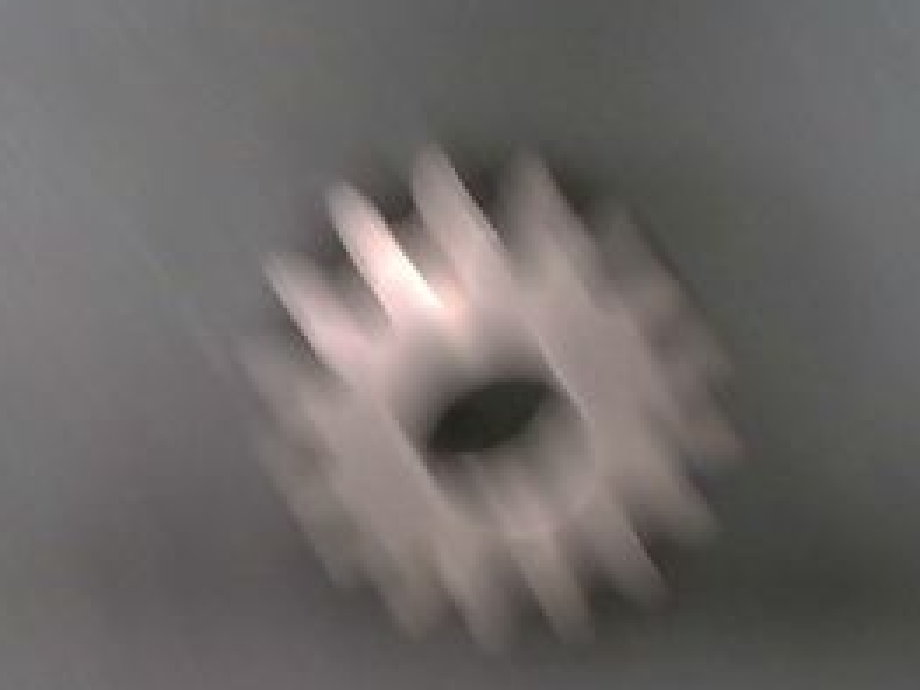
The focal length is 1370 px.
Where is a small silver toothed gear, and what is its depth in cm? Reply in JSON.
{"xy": [529, 320], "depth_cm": 13.6}
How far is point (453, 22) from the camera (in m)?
0.12
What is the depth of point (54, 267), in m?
0.14
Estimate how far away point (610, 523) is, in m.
0.15
